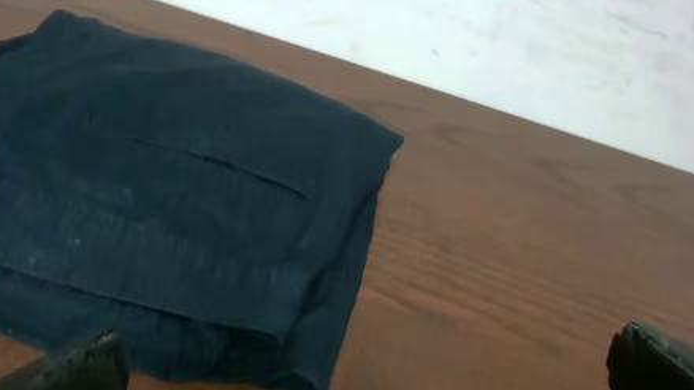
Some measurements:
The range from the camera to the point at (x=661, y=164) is 591 mm.
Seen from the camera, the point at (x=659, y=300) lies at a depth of 387 mm.
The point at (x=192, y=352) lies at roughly 243 mm from the camera.
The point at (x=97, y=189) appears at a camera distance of 272 mm.
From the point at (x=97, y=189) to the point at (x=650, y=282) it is 401 mm.
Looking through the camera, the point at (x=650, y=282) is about 402 mm away.
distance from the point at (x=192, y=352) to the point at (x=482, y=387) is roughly 156 mm
